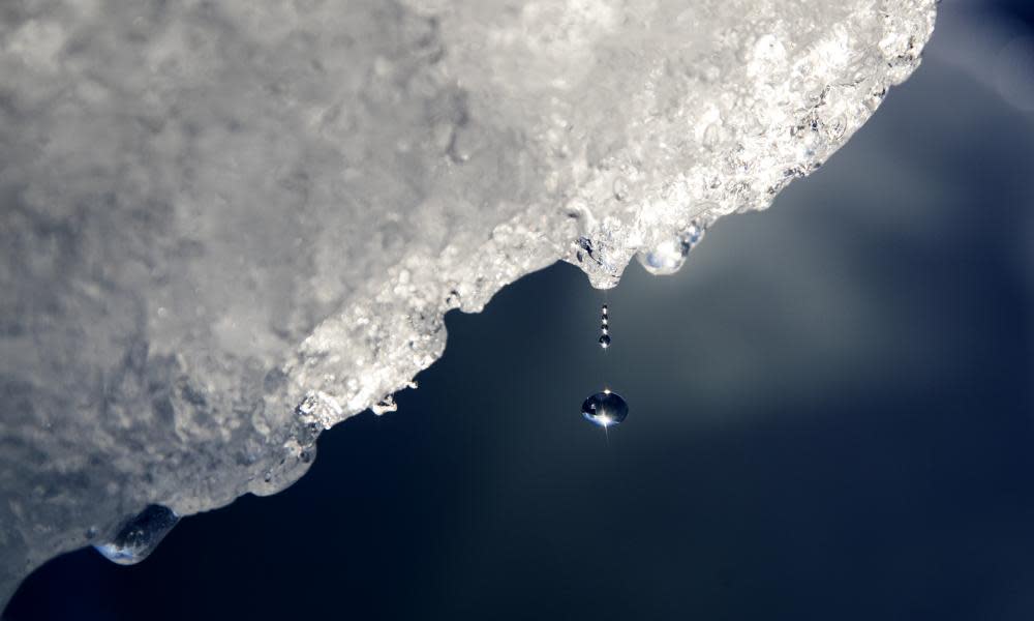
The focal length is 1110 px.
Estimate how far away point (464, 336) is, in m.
0.149
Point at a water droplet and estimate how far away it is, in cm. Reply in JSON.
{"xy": [140, 535], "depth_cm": 11.6}
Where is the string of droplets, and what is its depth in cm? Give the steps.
Location: (608, 398)
Endpoints: (604, 304), (605, 429)
Apparent size = sqrt((605 - 604)^2 + (429 - 304)^2) = 125 px
True size: about 1.5 cm
Depth = focal length * true size / apparent size = 1110 * 1.5 / 125 = 13.3 cm
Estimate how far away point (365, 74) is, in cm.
10.8
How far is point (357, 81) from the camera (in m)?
0.108
